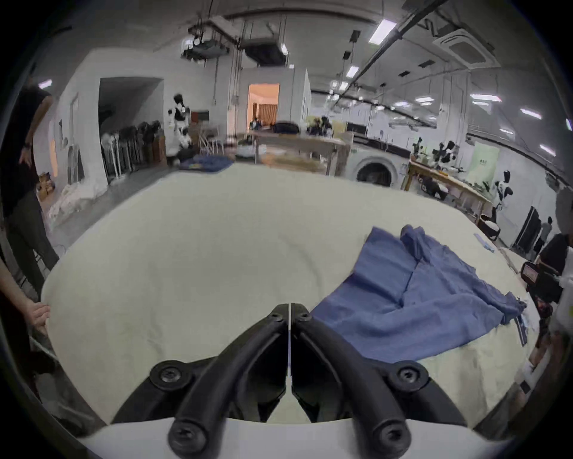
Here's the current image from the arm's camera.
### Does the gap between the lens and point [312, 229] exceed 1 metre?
no

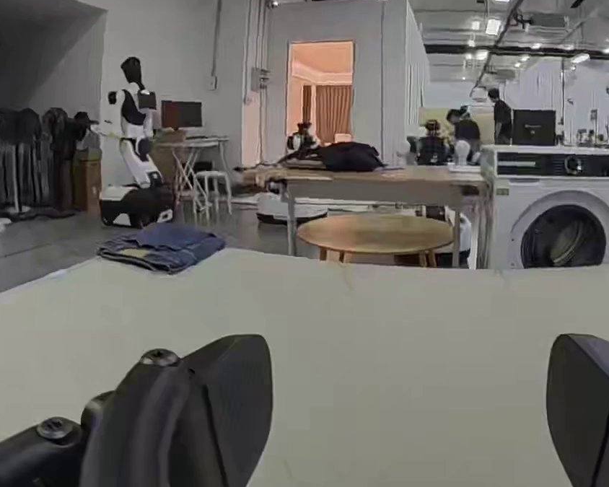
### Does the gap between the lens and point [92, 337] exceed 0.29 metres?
yes

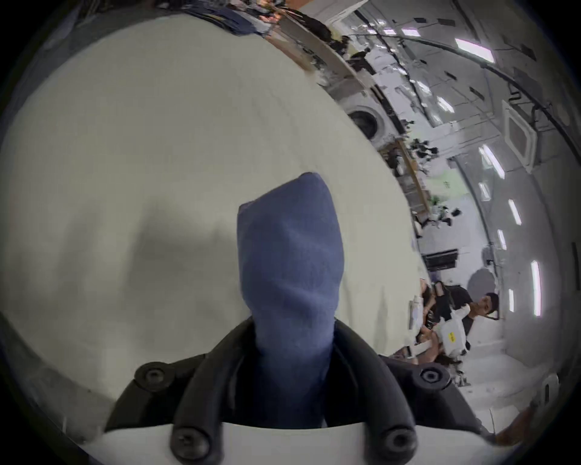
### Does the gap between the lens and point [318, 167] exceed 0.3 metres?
yes

